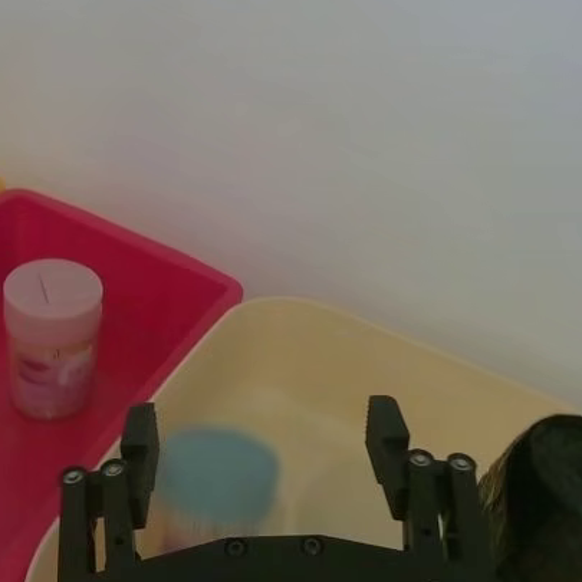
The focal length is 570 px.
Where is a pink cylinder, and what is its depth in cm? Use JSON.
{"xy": [52, 309], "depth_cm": 28.3}
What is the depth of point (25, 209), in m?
0.386
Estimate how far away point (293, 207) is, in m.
0.407
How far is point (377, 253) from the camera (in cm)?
40.1
